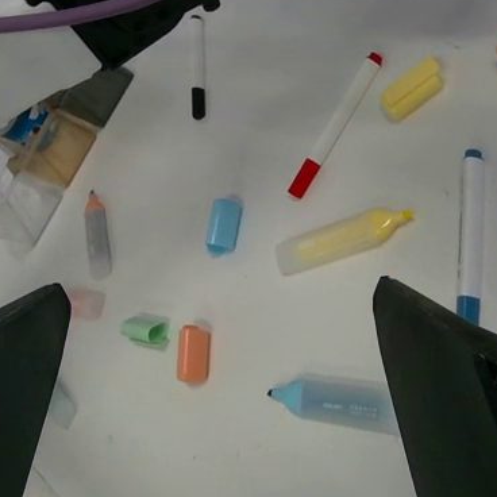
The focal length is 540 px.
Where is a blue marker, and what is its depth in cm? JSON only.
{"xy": [358, 404], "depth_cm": 32.8}
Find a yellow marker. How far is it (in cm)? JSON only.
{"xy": [420, 84], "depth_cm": 35.7}
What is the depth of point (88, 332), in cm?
52.1
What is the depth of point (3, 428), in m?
0.108
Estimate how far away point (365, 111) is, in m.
0.395
